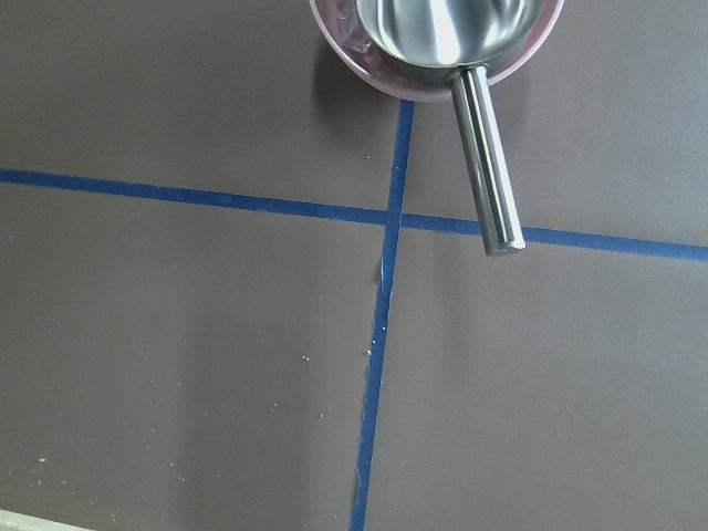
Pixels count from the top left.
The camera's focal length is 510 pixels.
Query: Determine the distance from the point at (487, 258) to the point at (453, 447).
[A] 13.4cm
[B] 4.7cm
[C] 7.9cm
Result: A
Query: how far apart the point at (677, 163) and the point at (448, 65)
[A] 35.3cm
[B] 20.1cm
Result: B
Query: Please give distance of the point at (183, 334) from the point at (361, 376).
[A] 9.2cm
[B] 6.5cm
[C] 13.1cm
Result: C
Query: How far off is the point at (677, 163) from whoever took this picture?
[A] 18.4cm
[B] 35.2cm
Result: B
